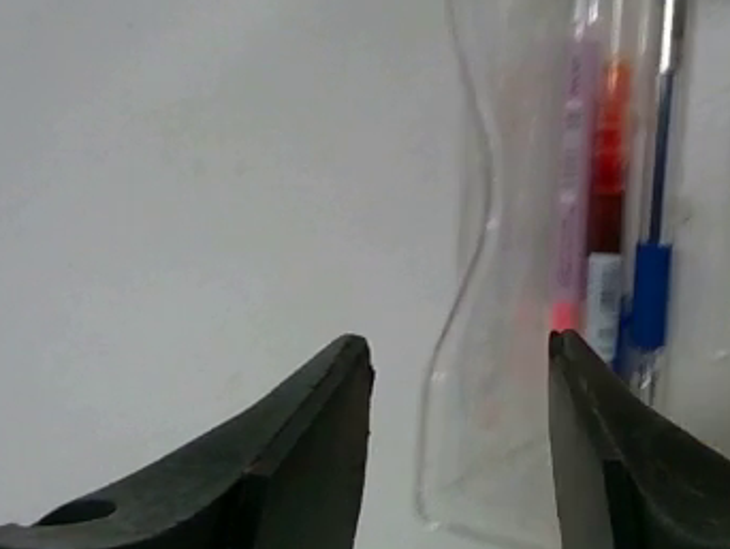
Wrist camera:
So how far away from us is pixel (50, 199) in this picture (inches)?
Roughly 14.6in
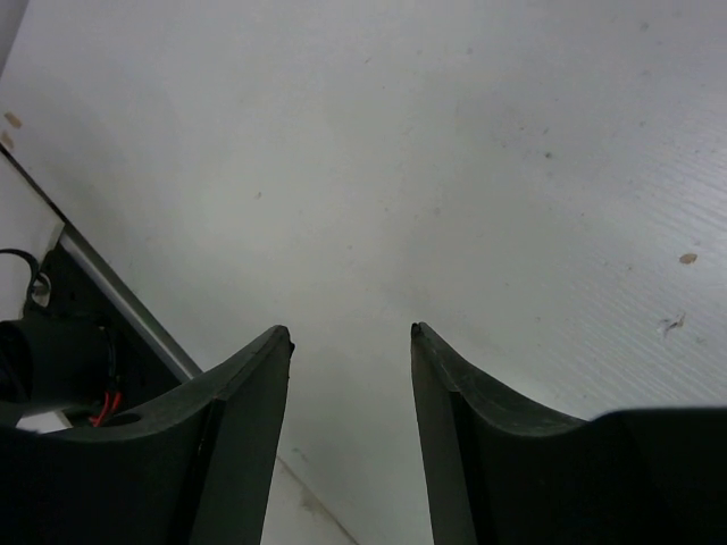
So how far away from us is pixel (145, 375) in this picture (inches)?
Roughly 12.1in
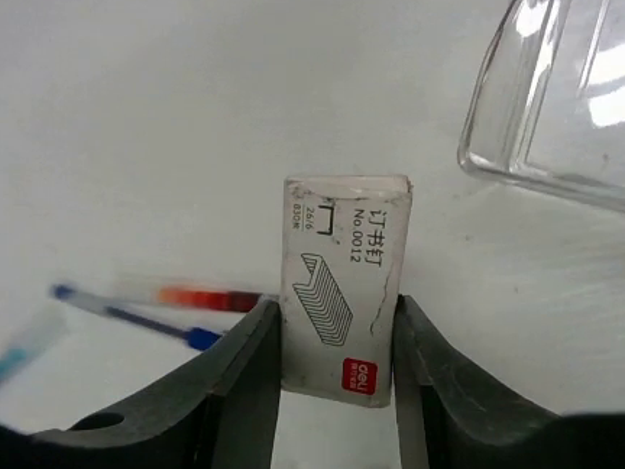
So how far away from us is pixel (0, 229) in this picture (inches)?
Roughly 11.9in
